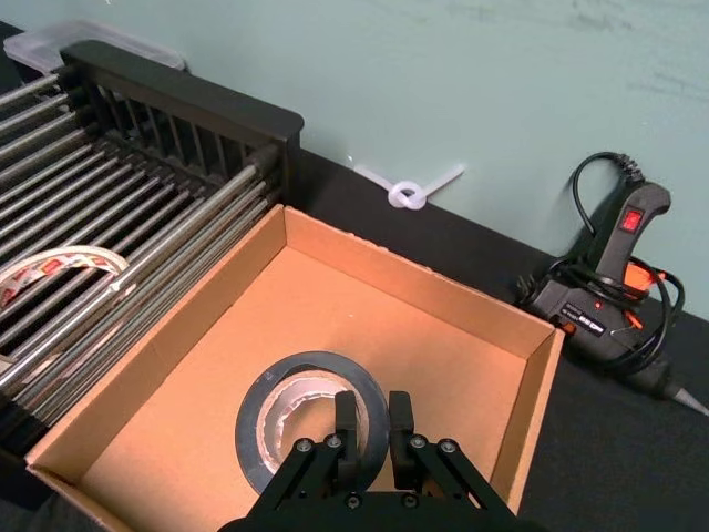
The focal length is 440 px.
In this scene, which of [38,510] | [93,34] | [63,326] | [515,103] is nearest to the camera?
[63,326]

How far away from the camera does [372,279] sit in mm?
305

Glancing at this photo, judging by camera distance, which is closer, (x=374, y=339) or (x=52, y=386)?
(x=52, y=386)

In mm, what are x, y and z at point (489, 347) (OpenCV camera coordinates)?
(86, 49, 284)

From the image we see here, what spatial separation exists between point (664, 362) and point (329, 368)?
204 millimetres

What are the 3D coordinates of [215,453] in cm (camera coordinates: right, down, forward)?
(-7.6, 9.7, 23.2)

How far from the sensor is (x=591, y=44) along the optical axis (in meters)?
0.232

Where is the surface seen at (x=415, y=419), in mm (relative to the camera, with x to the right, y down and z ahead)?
(34, 85, 251)

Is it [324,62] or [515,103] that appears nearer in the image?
[515,103]

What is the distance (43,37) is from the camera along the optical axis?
43.7 centimetres

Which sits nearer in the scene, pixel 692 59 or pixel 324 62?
pixel 692 59

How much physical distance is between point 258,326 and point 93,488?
0.396 feet

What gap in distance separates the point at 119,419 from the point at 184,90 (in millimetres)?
217

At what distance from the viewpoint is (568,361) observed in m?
0.280

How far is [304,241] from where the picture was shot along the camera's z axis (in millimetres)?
315

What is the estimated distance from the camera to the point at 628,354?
0.831 ft

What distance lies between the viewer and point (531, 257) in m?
0.335

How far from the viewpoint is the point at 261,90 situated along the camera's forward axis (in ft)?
1.296

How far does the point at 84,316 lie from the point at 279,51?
26.2 cm

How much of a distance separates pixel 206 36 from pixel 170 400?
0.319m

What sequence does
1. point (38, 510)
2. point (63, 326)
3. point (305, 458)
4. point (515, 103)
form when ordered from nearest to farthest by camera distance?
point (305, 458), point (63, 326), point (38, 510), point (515, 103)

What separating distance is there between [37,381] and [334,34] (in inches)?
11.11

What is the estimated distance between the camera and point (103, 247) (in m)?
0.315
